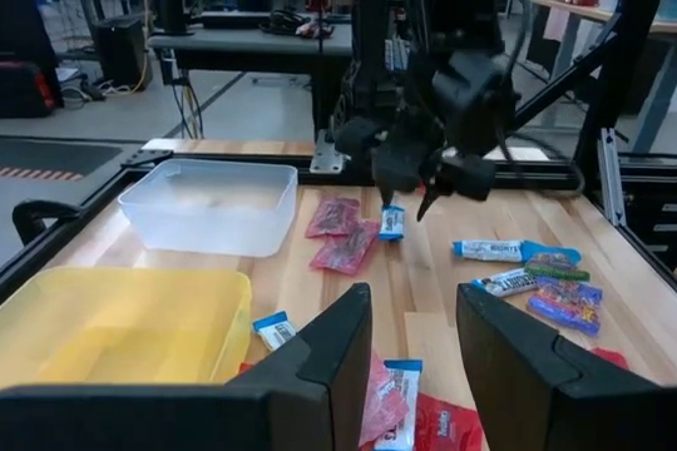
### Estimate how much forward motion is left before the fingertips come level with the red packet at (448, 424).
roughly 14.4 cm

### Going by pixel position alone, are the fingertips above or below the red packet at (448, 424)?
above

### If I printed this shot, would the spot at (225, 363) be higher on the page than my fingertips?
no

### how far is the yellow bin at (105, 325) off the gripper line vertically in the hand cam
down 15.9 cm

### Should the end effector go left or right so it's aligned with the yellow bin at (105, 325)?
left

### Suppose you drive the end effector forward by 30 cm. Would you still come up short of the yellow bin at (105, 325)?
no

